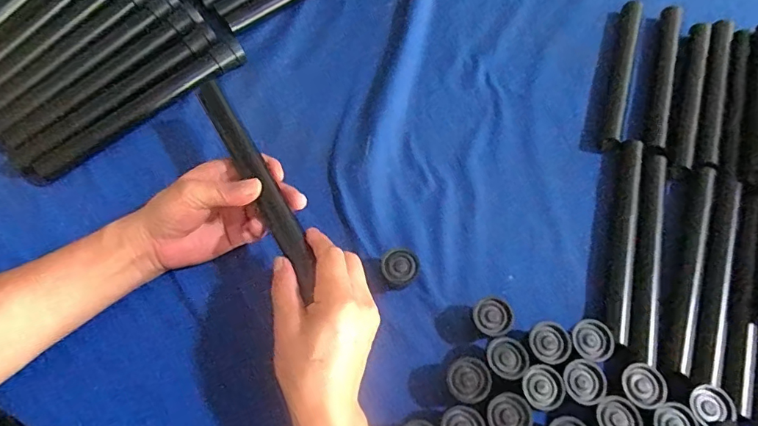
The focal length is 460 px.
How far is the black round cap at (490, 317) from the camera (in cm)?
42.1
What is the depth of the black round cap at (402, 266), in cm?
43.5
